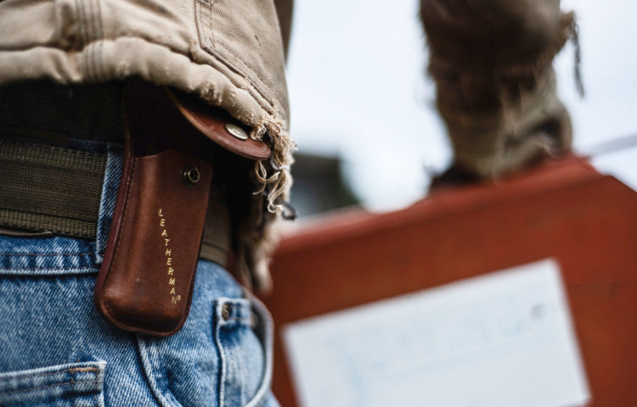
Could a parallel gripper set to 17 millimeters close around the brown leather sheath seen at (163,206)? True or false? False
how long the brown leather sheath seen at (163,206) is? Roughly is fine. About 115 millimeters
How far off is the brown leather sheath seen at (163,206) from whoever took this picture? Roughly is fine. About 352 millimeters
